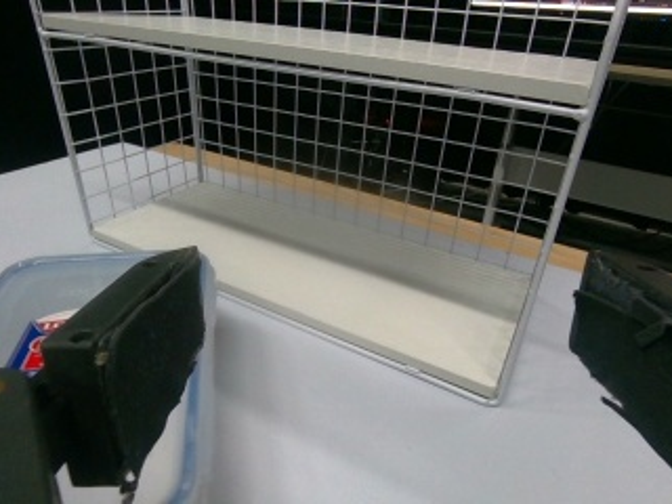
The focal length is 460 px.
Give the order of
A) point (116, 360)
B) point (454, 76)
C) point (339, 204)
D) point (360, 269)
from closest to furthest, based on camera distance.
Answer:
1. point (116, 360)
2. point (454, 76)
3. point (360, 269)
4. point (339, 204)

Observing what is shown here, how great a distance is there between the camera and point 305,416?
0.914 feet

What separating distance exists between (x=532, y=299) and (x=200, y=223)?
328 millimetres

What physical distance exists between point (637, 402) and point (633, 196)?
1.868m

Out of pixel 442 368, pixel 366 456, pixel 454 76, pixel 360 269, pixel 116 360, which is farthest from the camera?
pixel 360 269

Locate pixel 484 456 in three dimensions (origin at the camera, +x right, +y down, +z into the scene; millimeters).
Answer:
(85, 118, 261)

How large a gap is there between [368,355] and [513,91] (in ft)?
0.646

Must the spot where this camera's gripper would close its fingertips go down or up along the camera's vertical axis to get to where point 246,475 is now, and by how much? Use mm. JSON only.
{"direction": "down", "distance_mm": 112}

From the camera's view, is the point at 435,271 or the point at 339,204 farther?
the point at 339,204

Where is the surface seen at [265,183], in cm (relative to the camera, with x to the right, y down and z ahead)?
(-9.0, -8.7, 58.6)

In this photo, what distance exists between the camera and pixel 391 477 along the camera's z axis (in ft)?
0.807

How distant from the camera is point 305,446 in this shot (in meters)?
0.260

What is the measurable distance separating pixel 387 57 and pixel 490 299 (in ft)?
0.725

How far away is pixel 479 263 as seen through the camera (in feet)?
1.404

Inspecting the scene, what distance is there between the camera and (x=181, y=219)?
0.472 metres

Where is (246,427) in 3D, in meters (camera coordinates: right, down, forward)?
(-0.052, 0.103, 0.269)

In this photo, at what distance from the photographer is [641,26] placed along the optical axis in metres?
1.227

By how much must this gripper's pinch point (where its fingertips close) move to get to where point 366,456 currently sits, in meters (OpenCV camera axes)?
(0.007, 0.109, 0.145)

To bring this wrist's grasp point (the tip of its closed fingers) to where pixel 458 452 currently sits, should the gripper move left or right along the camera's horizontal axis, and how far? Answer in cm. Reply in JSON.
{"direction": "right", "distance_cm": 6.1}

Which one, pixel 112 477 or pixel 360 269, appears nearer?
pixel 112 477

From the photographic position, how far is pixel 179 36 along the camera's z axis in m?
0.295

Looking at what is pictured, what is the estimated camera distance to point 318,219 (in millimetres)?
486

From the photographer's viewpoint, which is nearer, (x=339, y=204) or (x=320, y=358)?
(x=320, y=358)

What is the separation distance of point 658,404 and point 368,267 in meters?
0.339

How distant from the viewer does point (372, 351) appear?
0.328 metres

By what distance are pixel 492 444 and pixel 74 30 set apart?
1.355 ft

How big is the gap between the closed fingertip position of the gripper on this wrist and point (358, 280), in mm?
279
